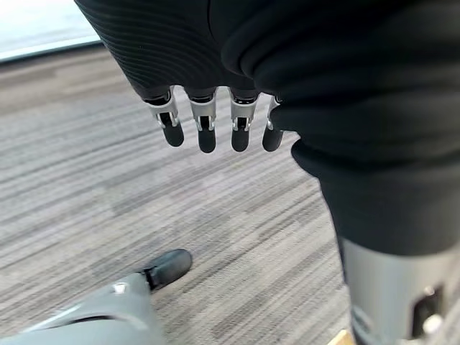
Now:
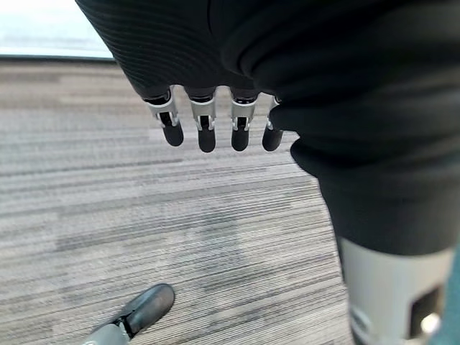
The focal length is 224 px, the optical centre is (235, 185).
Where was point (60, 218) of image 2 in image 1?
[108, 190]
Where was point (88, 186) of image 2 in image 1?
[121, 158]
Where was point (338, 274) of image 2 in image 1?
hidden
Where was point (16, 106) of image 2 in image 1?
[25, 106]
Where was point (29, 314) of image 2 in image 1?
[113, 272]
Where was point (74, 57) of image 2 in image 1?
[62, 49]
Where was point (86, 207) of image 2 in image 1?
[126, 176]
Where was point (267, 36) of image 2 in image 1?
on the gripper
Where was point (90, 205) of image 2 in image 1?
[129, 174]
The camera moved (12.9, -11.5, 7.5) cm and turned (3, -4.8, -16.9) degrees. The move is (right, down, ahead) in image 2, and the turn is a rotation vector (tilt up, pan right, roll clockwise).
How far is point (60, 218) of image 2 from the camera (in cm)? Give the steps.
In image 1: (108, 190)
Lens distortion: small
Corrected for the turn = (108, 190) rotated by (-3, 4.8, 16.9) degrees = (134, 168)
Shift in x = 134 - 60 = 74 px
Pixels from centre = 134 - 235 = -101 px
Depth = (focal length × move right - pixels from centre × move ahead) / shift = (224 × 12.9 - (-101) × 7.5) / 74 = (2889.6 - (-757.5)) / 74 = 3647.1 / 74 = 49.3 cm
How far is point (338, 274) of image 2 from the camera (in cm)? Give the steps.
In image 1: hidden, so can't triangulate
Estimated depth ≈ 59.1 cm
